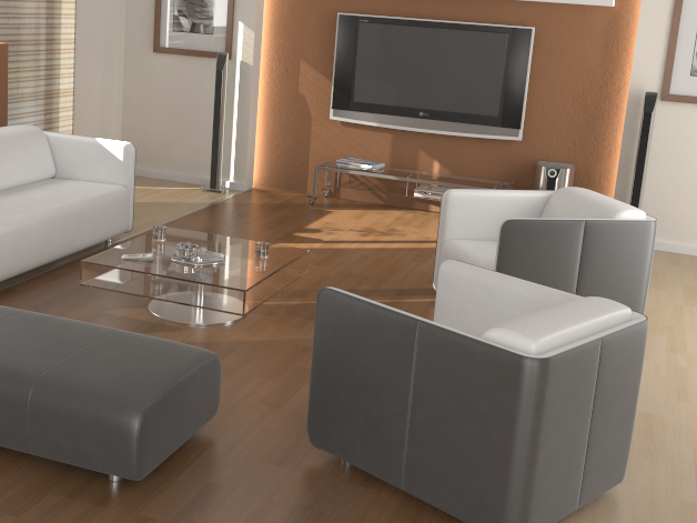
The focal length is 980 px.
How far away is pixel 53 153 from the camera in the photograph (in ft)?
21.2

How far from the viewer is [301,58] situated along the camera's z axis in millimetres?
8266

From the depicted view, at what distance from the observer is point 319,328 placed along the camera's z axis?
3.57 metres

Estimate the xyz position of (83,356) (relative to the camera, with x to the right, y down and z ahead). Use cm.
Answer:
(-95, 34, 351)

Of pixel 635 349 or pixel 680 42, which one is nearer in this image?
pixel 635 349

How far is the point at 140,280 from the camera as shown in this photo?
5.03 meters

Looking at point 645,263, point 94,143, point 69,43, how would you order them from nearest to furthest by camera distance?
point 645,263 → point 94,143 → point 69,43

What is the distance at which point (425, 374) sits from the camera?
3.26m

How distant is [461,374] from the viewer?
10.4 feet

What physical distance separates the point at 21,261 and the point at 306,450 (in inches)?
92.9

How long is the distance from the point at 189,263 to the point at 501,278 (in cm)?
176

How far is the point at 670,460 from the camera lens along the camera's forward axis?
3.97 meters

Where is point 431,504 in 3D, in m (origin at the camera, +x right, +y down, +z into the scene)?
(0.27, 0.80, 3.34)

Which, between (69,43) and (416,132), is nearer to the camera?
(69,43)

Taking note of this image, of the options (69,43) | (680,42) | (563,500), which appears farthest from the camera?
(69,43)

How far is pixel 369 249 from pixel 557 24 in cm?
241

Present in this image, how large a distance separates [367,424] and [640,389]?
1.77m

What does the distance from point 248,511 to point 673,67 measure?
5.23 metres

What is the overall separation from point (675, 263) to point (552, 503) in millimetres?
4304

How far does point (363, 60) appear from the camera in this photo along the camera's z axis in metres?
8.02

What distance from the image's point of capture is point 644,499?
3.63 meters

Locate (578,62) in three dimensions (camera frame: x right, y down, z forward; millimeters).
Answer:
(1769, -1531, 7622)

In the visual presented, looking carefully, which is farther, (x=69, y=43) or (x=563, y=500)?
(x=69, y=43)
